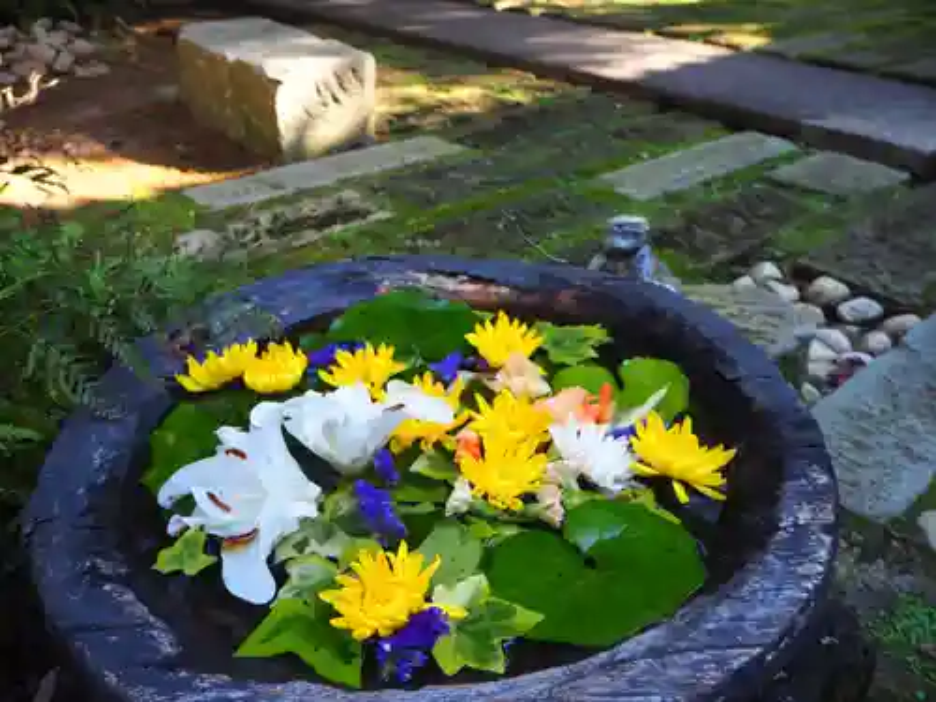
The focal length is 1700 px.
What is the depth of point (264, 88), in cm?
284.5
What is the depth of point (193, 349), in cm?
140.8
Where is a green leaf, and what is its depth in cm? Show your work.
Pixel: (609, 577)
Endpoints: (491, 586), (701, 560)
Size in the image = √((701 - 491)² + (586 - 560)²) = 212 px
Actual size ≈ 14.3 cm
Distance = focal length · actual size / size in the image = 1700 · 14.3 / 212 = 114.7 cm
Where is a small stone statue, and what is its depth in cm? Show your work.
Pixel: (631, 253)
Endpoints: (609, 233), (676, 291)
Size in the image = √((676 - 609)² + (291 - 233)²) = 89 px
Actual size ≈ 9.3 cm
Distance = focal length · actual size / size in the image = 1700 · 9.3 / 89 = 177.6 cm
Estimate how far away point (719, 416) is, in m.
1.33
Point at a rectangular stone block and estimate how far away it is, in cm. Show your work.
Pixel: (319, 171)
Endpoints: (184, 193), (457, 145)
Size in the image = √((457 - 184)² + (193 - 145)²) = 277 px
Actual size ≈ 45.1 cm
Distance = focal length · actual size / size in the image = 1700 · 45.1 / 277 = 276.8 cm
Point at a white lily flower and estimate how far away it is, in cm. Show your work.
Pixel: (246, 500)
Endpoints: (240, 598), (259, 405)
Size in the image = √((259 - 240)² + (598 - 405)²) = 194 px
Actual size ≈ 13.6 cm
Distance = focal length · actual size / size in the image = 1700 · 13.6 / 194 = 119.2 cm
